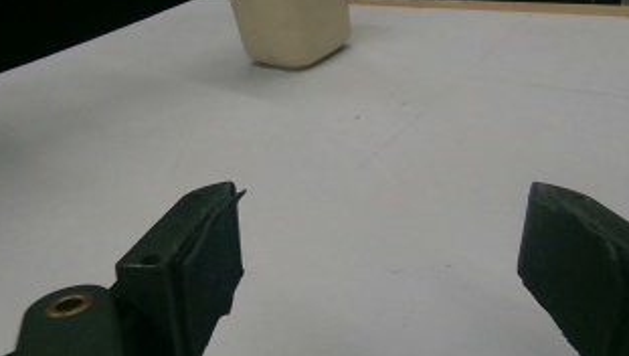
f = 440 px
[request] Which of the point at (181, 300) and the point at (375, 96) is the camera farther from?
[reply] the point at (375, 96)
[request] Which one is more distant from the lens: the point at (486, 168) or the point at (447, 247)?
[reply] the point at (486, 168)
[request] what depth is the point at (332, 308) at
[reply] ~17.1 centimeters
